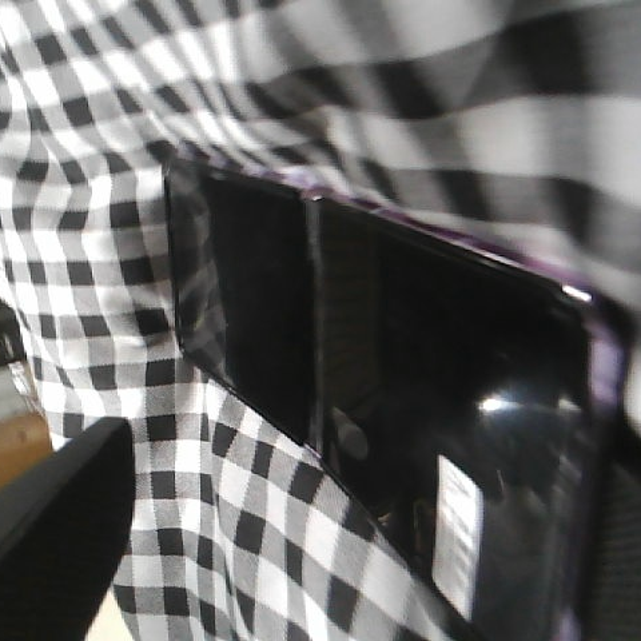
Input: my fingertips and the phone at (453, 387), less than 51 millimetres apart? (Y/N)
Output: Y
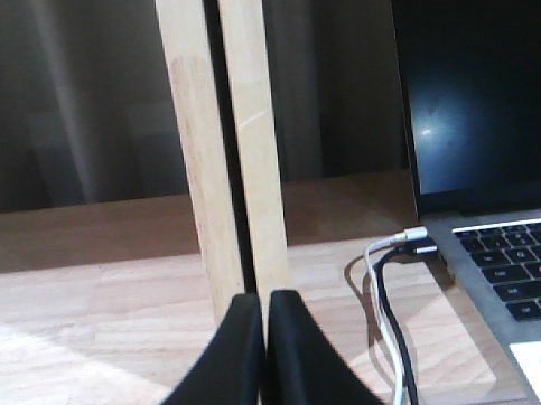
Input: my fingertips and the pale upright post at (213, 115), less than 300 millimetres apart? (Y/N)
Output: Y
